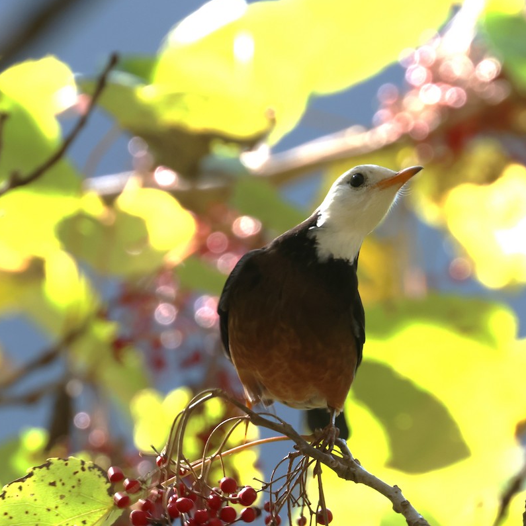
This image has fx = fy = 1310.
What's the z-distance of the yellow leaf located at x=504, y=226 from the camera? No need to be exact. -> 95 centimetres.
